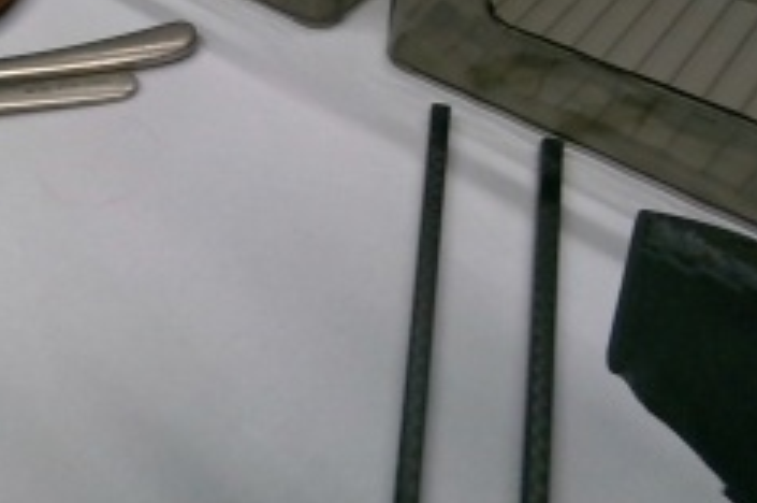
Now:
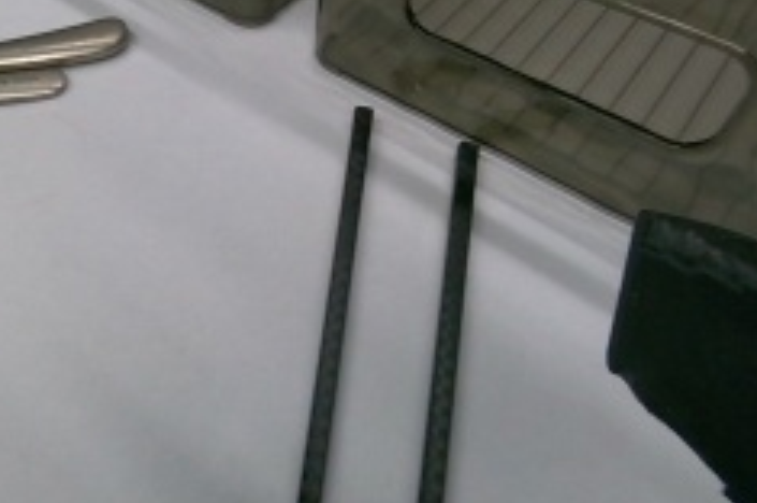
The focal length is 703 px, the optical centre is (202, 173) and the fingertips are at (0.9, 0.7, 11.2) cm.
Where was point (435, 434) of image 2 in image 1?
[535, 434]
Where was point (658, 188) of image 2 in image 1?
out of view
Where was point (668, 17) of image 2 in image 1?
out of view
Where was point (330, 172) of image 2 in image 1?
[408, 170]
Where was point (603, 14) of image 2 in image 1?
out of view
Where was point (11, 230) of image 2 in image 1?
[87, 230]
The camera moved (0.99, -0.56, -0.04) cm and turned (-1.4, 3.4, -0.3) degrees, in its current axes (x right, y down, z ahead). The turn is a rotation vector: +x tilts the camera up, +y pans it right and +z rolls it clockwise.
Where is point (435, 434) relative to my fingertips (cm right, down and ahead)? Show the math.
In image 1: (535, 434)
Lens distortion: small
Without the rotation = (535, 434) rotated by (1.4, -3.4, 0.3) degrees = (481, 410)
Shift in x = 481 - 435 = 46 px
Pixels from centre = 481 - 202 = 279 px
Depth = (focal length * move right - pixels from centre * move ahead) / shift = (703 * 0.99 - 279 * (-0.04)) / 46 = (695.97 - (-11.16)) / 46 = 707.13 / 46 = 15.4 cm
Right of the camera = (x - centre x) * depth / focal length = (435 - 202) * 15.4 / 703 = 5.1 cm
Down from the camera = (y - centre y) * depth / focal length = (434 - 173) * 15.4 / 703 = 5.7 cm
Offset = (right, down, depth) - fingertips = (5.1, 5.7, 15.4) - (0.9, 0.7, 11.2) = (4.2, 5.0, 4.2) cm
Between the fingers? no
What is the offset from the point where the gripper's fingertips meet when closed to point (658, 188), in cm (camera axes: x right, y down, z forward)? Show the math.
In image 1: out of view, so can't triangulate
Depth ~ 17.7 cm
Right of the camera = (x - centre x) * depth / focal length = (658 - 202) * 17.7 / 703 = 11.5 cm
Down from the camera = (y - centre y) * depth / focal length = (188 - 173) * 17.7 / 703 = 0.4 cm
Offset = (right, down, depth) - fingertips = (11.5, 0.4, 17.7) - (0.9, 0.7, 11.2) = (10.6, -0.3, 6.5) cm
Between the fingers? no
